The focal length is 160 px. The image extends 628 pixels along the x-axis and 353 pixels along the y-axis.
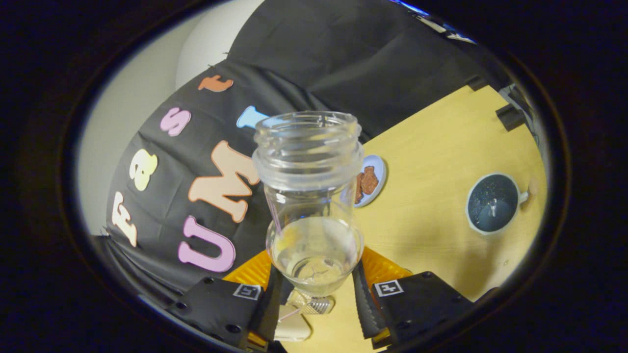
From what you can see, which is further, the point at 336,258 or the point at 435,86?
the point at 435,86

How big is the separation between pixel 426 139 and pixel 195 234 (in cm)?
99.4

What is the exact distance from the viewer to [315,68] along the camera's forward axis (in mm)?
623

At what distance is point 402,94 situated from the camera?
0.557m

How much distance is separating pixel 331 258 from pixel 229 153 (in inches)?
30.61

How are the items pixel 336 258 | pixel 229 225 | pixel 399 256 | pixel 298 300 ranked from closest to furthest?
pixel 336 258, pixel 399 256, pixel 298 300, pixel 229 225

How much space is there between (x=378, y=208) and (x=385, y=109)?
0.616 metres

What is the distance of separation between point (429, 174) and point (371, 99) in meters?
0.594

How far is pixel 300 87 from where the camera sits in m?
0.781

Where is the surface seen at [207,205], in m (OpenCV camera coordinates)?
(-0.517, 0.121, 0.604)

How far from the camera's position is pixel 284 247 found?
9.3cm

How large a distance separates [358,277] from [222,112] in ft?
3.209

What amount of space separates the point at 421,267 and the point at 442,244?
0.061m

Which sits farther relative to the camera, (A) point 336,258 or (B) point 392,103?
(B) point 392,103

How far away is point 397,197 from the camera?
376mm

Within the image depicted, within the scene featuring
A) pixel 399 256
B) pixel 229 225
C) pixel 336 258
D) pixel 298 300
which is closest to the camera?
pixel 336 258

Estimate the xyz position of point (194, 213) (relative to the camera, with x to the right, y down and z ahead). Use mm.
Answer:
(-582, 161, 567)

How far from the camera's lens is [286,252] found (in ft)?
0.305

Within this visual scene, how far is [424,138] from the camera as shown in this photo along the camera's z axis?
38.3 centimetres

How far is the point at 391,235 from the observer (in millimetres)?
323

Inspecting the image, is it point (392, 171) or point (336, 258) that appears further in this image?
point (392, 171)

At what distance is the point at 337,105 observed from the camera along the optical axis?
0.823m

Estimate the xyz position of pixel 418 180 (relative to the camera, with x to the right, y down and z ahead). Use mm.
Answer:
(240, -7, 341)
